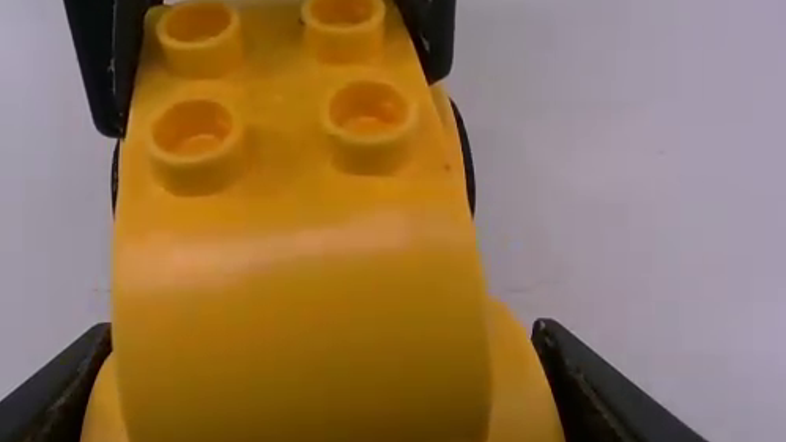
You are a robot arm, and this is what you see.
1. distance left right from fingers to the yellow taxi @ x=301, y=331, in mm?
Left: 3 millimeters
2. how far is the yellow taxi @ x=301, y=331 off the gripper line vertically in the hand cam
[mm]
Up: 32 millimeters
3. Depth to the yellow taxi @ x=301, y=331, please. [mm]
56 millimeters
